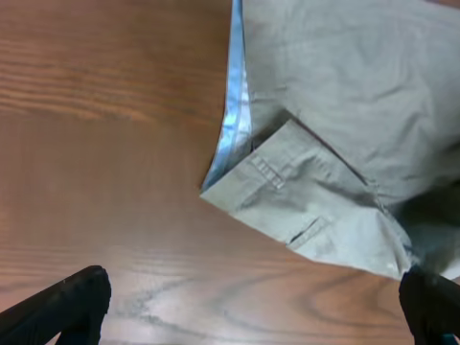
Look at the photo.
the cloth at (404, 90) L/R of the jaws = right
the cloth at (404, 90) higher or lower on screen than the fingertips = higher
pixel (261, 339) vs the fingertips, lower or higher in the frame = lower
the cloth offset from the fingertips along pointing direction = 387 millimetres
